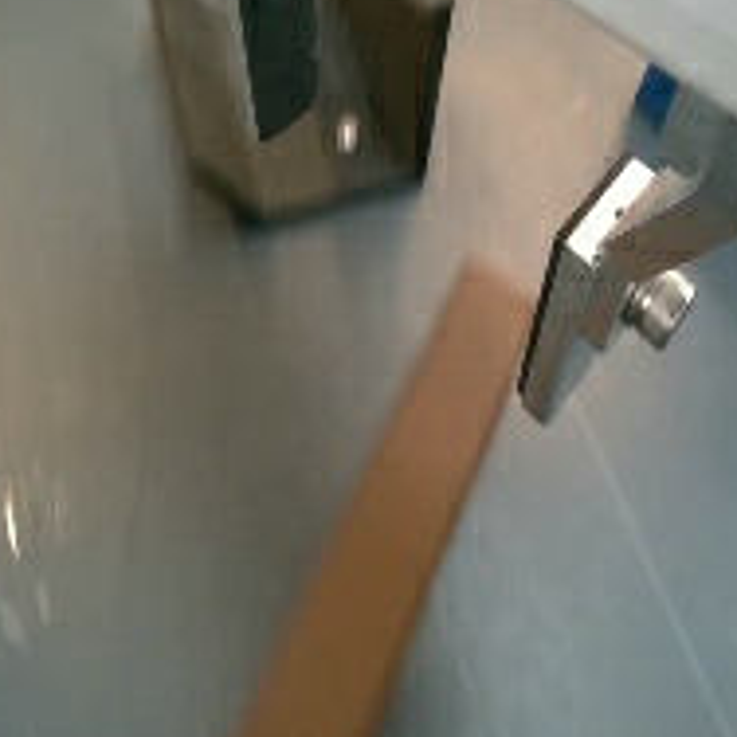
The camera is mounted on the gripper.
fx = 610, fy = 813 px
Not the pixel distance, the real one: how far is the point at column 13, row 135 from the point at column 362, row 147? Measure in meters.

0.16

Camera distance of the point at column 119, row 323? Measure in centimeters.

24

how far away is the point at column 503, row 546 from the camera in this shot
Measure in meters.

0.22

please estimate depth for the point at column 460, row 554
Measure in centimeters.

22

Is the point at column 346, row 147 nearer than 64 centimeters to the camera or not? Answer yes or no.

Yes

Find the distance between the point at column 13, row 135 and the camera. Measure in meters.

0.28

